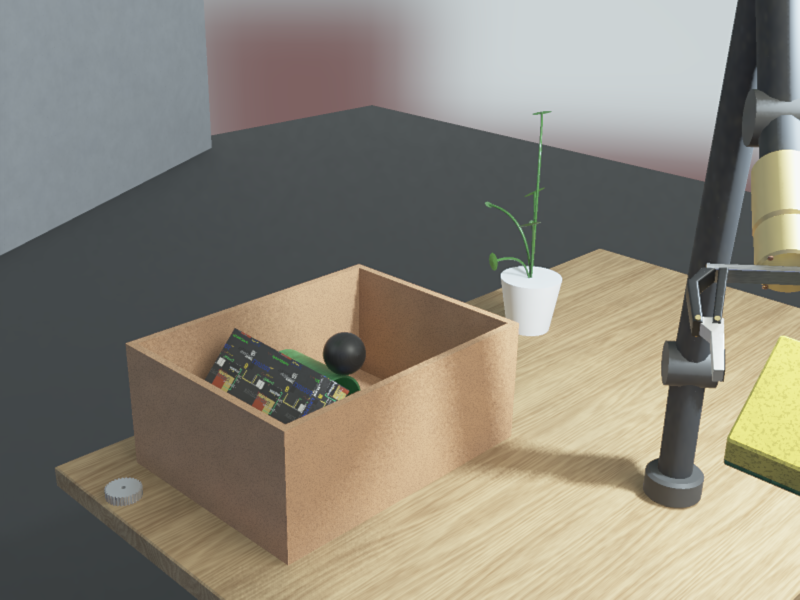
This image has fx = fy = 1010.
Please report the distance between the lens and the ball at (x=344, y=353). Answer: 4.2 feet
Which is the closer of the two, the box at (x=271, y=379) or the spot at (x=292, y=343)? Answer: the box at (x=271, y=379)
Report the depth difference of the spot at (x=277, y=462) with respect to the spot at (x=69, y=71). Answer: -12.2 feet
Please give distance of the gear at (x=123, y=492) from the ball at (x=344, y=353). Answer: 1.0 feet
